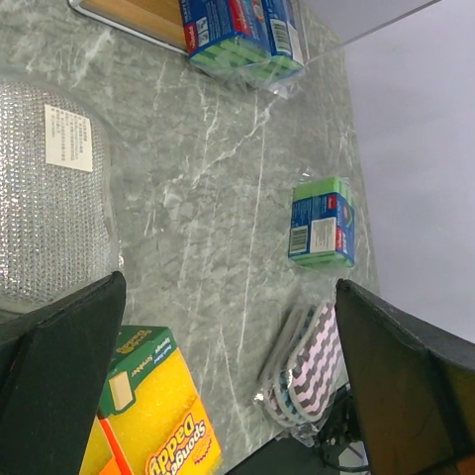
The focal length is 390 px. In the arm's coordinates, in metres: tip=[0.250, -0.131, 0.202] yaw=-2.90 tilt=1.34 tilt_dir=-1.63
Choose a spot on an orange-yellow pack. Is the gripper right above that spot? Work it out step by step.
Orange-yellow pack: pixel (151, 429)
Going straight down, the gripper lands at: (15, 316)
Offset right in the image ≈ 0.074 m
Offset up in the image ≈ -0.072 m
Image right, in the arm's axes = (cos(yaw), sin(yaw)) = (cos(-2.90), sin(-2.90)) = (-0.971, -0.239)
Image up, in the arm's axes = (-sin(yaw), cos(yaw)) = (0.239, -0.971)
Move = offset right × image right + offset up × image up = 0.074 × (-0.971, -0.239) + (-0.072) × (0.239, -0.971) = (-0.089, 0.052) m
Target = tip + move = (0.250, -0.131) + (-0.089, 0.052) = (0.161, -0.079) m
Length of the move = √((-0.089)² + 0.052²) = 0.103 m
Lined up (within 0.02 m)? 0.103 ≥ 0.02, so no
